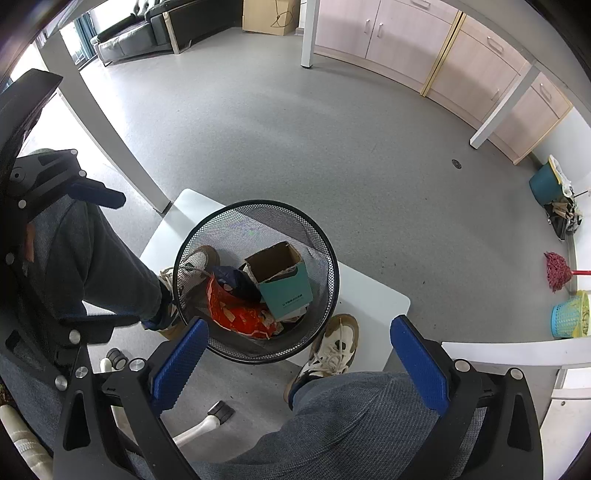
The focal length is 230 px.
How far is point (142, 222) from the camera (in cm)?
54.2
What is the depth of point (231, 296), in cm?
37.6
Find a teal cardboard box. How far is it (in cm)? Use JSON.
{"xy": [284, 294], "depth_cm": 36.5}
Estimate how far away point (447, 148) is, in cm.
72.6
